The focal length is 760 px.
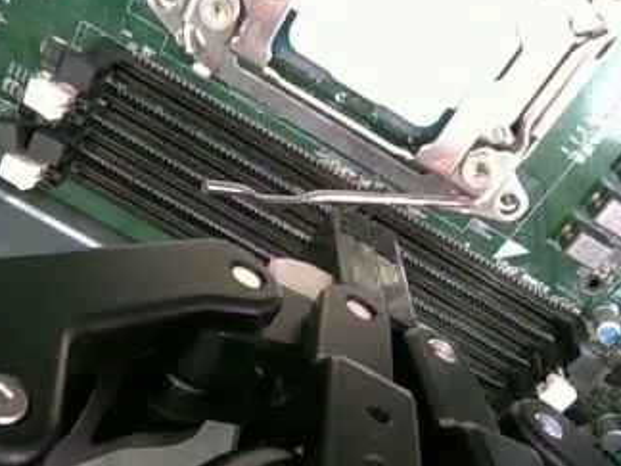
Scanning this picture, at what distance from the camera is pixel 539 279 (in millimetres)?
197

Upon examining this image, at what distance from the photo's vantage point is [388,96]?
0.567ft

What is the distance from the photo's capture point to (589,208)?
0.185 meters

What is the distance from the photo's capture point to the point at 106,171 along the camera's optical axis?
0.639 feet

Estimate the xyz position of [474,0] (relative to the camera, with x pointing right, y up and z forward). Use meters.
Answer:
(0.034, 0.047, 0.162)

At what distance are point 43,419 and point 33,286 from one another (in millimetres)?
22

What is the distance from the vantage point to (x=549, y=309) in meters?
0.198

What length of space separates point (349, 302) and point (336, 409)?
3.7cm

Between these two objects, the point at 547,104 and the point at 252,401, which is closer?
the point at 252,401

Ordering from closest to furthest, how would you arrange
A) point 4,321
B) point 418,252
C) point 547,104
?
1. point 4,321
2. point 547,104
3. point 418,252

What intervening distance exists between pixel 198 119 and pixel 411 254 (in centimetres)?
6.3

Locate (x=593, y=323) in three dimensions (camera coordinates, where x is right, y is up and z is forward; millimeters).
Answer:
(73, -24, 197)

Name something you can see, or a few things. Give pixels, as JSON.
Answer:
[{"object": "thin wire lever", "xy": [324, 198]}]

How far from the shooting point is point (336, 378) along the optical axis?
9.6 cm

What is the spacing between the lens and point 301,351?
0.111 m

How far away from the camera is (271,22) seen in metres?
0.169

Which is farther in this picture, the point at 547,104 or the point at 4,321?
the point at 547,104

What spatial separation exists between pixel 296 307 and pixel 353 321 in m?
0.010
